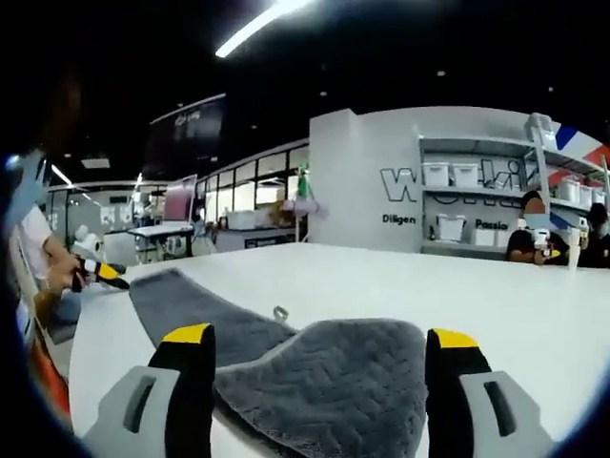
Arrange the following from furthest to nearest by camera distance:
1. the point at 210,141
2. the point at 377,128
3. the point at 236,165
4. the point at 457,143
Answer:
the point at 236,165 → the point at 377,128 → the point at 457,143 → the point at 210,141

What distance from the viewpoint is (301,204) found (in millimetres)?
2537

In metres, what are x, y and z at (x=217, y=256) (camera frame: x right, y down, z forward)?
(-0.434, 0.080, 0.814)

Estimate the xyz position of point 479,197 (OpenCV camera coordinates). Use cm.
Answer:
(205.9, -50.3, 188.9)

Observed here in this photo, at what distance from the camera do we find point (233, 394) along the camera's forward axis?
0.352 ft

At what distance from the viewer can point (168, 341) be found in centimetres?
7.2

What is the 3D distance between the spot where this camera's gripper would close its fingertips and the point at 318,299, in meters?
0.29

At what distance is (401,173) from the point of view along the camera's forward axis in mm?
2458

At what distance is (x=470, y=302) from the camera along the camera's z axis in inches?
12.76

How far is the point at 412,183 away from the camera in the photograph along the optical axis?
2.40 metres

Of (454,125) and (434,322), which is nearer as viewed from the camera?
(434,322)

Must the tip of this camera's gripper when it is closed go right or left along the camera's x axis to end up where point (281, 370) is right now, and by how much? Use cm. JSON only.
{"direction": "left", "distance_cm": 4.2}

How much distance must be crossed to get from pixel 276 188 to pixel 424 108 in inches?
134.15

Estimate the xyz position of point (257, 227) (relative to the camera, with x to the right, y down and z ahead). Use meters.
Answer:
(-0.786, -0.140, 2.638)

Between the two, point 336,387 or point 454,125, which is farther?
point 454,125

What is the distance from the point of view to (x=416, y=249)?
2.42m

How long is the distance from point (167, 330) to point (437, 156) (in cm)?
284.0

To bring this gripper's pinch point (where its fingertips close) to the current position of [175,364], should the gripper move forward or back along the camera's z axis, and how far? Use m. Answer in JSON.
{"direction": "back", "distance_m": 0.065}

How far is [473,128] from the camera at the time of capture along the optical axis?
178.2cm

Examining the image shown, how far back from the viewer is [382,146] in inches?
100.16

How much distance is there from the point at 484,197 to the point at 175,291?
290.9cm

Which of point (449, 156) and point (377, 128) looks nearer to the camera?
point (449, 156)

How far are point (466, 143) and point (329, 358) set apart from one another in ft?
8.05

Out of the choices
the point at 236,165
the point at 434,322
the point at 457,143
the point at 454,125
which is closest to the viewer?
the point at 434,322

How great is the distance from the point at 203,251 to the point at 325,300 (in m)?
2.74

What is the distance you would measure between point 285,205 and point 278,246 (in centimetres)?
139.1

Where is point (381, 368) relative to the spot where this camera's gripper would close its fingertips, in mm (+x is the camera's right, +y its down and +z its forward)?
(45, 57, 13)
